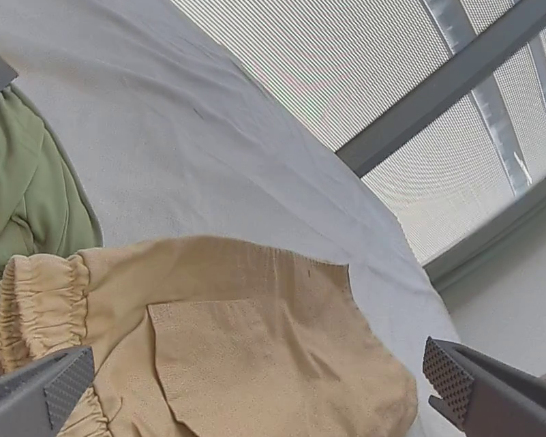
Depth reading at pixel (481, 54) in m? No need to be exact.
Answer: 1.3 metres
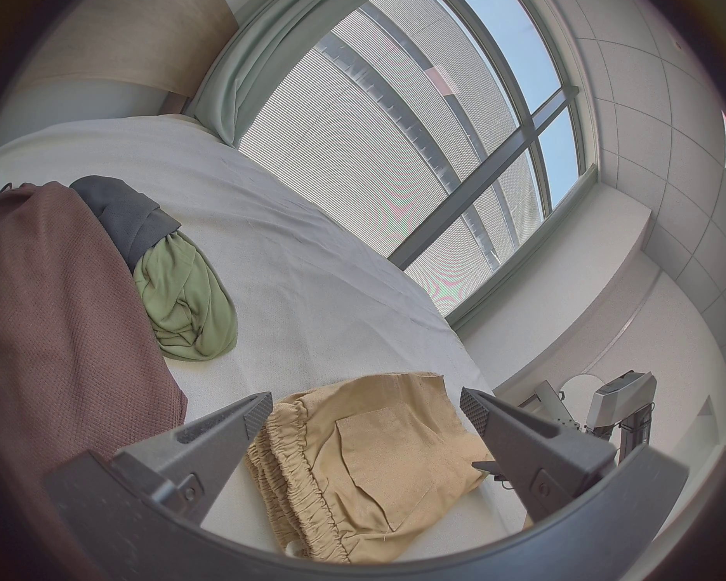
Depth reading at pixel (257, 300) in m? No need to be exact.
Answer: 0.3 metres
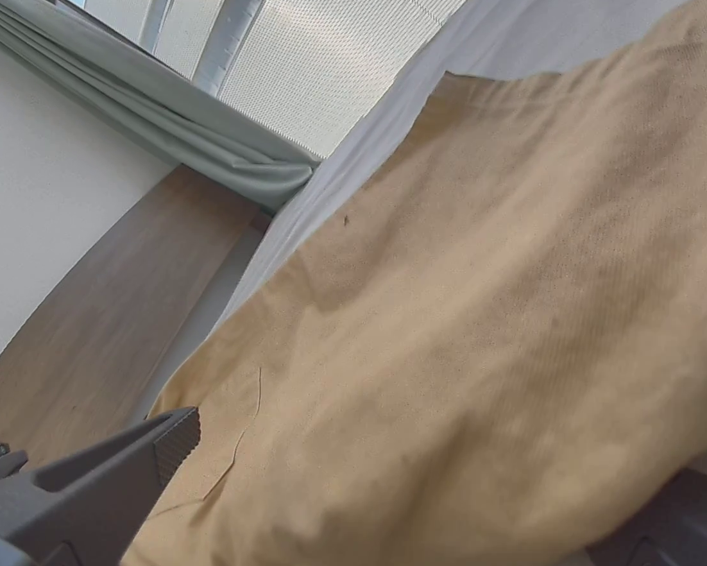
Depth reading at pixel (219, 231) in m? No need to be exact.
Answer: 1.2 metres
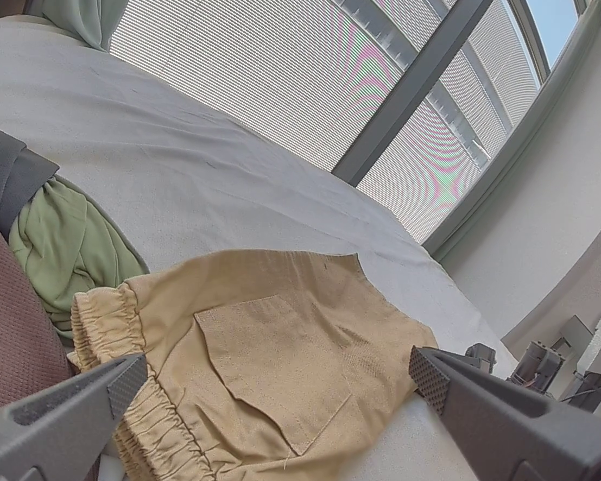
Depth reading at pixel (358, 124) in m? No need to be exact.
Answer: 1.4 metres
